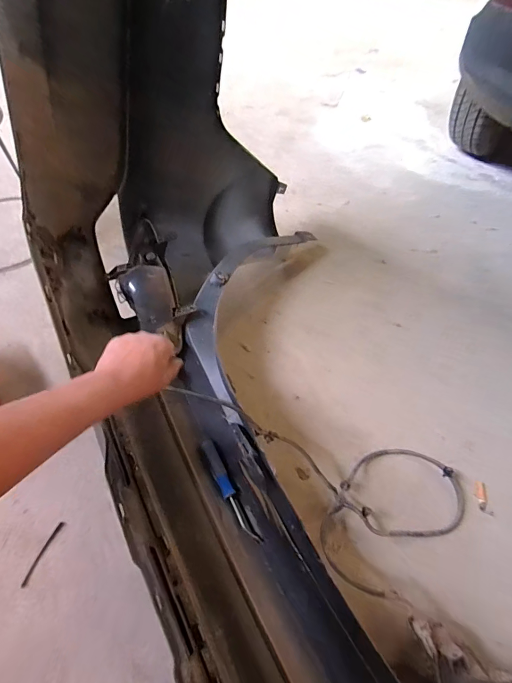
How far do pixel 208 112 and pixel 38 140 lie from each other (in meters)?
0.34

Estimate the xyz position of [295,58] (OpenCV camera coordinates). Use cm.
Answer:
(22.1, -156.9, 195.3)

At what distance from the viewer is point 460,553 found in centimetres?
55.7

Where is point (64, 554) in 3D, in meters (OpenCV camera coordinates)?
(-0.306, 0.342, 0.564)

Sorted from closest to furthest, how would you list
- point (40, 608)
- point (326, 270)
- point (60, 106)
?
1. point (40, 608)
2. point (60, 106)
3. point (326, 270)

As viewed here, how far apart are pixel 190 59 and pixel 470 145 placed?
1.05 meters

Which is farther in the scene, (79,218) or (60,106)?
(79,218)

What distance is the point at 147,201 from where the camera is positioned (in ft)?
2.55

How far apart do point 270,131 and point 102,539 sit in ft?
4.91

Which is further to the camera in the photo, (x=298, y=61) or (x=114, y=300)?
(x=298, y=61)

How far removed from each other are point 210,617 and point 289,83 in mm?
2087

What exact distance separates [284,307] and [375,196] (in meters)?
0.60

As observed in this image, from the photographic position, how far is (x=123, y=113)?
698 mm

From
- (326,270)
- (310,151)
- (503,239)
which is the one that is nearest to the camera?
(326,270)

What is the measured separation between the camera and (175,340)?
68.2 centimetres

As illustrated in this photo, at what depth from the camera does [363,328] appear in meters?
0.86

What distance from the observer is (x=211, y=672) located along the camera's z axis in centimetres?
45.1

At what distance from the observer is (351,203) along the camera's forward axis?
1.14 meters

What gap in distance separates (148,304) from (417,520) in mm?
605

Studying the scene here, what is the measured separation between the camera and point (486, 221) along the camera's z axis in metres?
1.11

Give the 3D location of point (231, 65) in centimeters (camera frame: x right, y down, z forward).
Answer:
(-11.8, -134.1, 171.2)

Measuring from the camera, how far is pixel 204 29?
0.66 metres

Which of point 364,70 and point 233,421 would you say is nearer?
point 233,421
